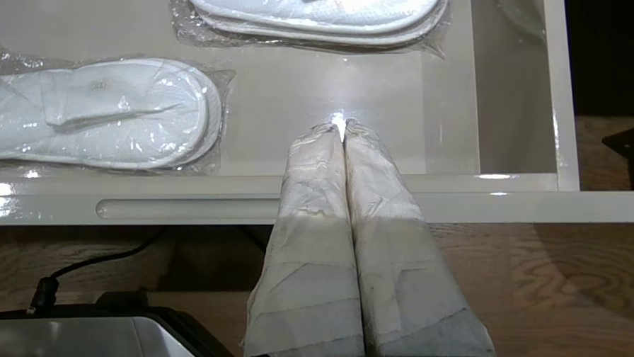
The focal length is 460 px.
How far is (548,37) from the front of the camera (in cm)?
33.5

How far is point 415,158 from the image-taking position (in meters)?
0.477

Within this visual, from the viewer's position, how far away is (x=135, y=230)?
34.04 inches

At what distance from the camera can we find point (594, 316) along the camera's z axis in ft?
2.715

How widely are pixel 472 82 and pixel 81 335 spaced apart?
0.572 metres

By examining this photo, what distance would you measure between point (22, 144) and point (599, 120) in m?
0.922

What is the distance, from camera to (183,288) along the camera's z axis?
85.1 centimetres

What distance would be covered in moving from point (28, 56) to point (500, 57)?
19.26 inches

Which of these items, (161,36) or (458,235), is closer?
(161,36)

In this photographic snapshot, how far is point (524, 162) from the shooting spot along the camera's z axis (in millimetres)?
377

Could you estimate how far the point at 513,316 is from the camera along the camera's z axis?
829mm

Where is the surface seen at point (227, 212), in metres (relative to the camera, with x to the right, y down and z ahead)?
(-0.053, 0.020, 0.270)

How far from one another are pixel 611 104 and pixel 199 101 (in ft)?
2.577

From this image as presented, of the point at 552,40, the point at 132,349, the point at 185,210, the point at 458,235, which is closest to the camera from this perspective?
the point at 185,210

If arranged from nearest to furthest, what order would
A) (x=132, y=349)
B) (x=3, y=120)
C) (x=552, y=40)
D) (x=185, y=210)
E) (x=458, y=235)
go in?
(x=185, y=210)
(x=552, y=40)
(x=3, y=120)
(x=132, y=349)
(x=458, y=235)

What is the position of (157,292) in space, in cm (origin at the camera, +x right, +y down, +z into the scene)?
(-29.8, 21.2, 85.0)

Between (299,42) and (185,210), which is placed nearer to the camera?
(185,210)

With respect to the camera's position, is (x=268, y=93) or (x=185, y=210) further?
(x=268, y=93)

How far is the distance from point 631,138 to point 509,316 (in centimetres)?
38.1

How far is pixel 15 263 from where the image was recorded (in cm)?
85.7

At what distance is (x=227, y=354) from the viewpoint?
2.699 feet

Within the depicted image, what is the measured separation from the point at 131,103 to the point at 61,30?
0.144 meters

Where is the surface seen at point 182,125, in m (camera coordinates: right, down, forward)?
(-0.134, -0.052, 0.450)
